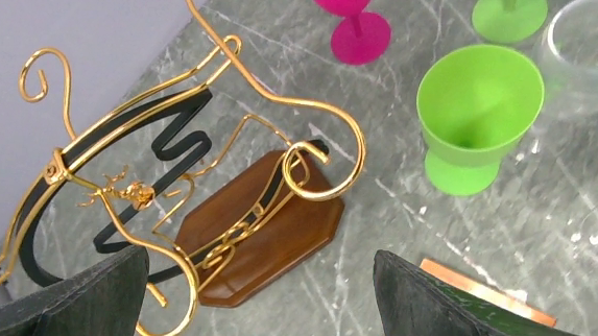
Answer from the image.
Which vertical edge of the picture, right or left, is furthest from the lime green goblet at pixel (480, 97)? left
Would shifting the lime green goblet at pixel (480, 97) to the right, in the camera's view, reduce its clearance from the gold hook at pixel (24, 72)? no
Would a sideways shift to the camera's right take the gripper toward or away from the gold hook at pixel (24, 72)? away from
